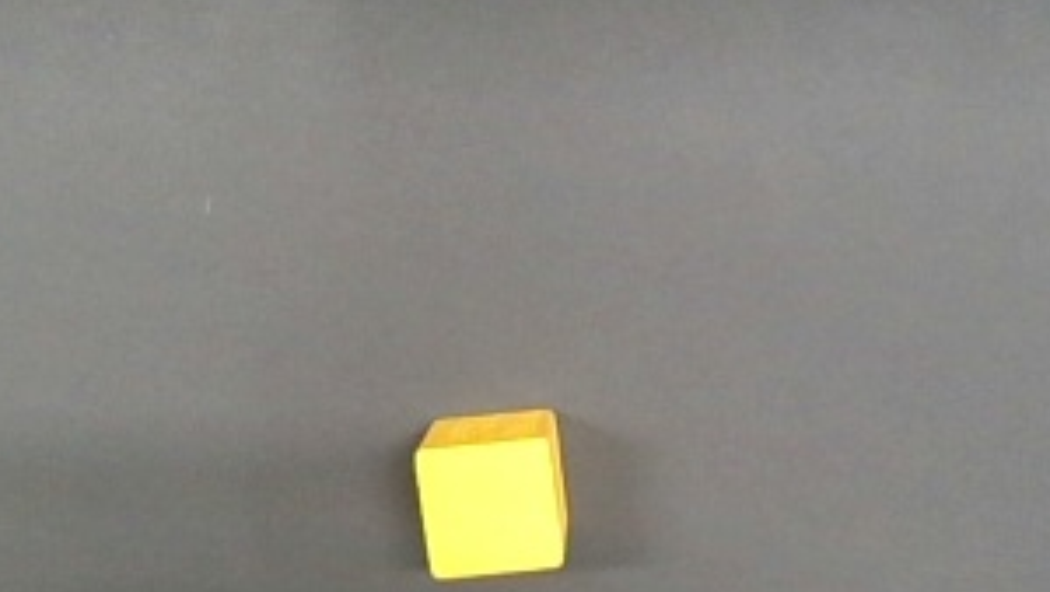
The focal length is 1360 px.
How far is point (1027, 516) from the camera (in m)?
0.544
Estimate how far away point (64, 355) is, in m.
0.556
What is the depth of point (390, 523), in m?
0.560
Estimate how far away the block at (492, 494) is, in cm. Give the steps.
Real size ≈ 5.2 cm
Edges: (423, 501), (562, 488)
Size in pixels = √((562 - 423)² + (501 - 488)²) = 140 px
Depth = focal length · real size / size in pixels = 1360 · 5.2 / 140 = 50.5 cm
